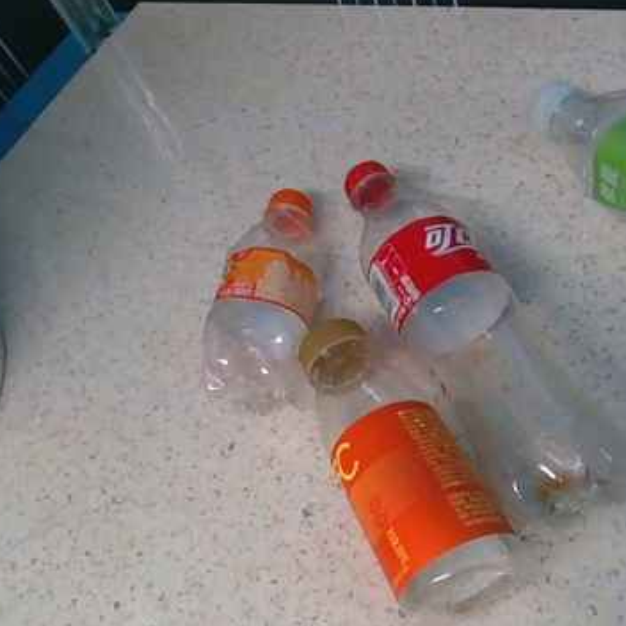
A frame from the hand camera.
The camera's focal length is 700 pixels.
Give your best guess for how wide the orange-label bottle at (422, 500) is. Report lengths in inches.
2.2 in
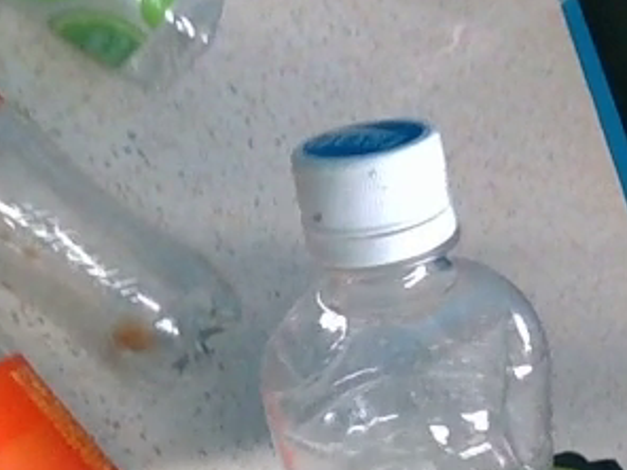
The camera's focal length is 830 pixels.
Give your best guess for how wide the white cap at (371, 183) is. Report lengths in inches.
1.1 in
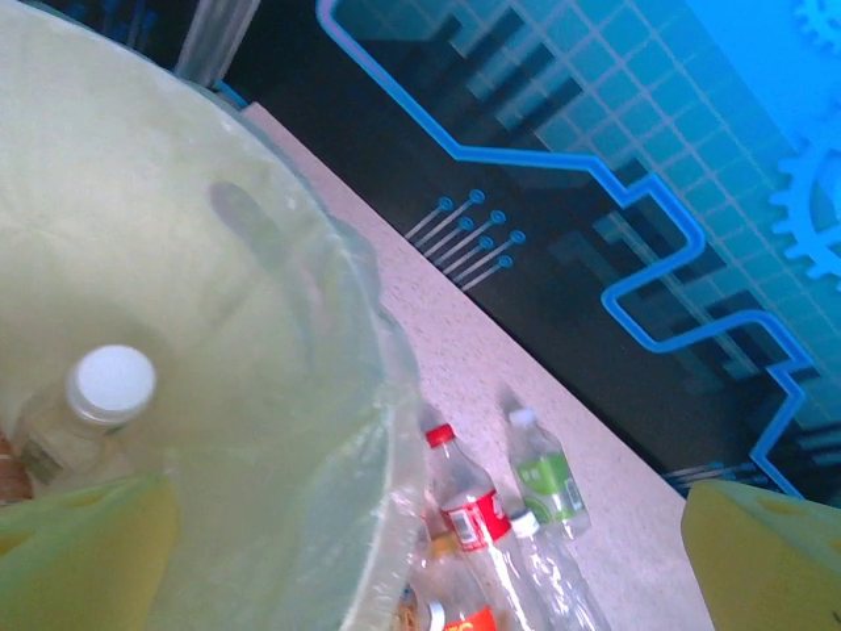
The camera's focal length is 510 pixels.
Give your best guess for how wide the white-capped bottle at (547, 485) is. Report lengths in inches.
2.6 in
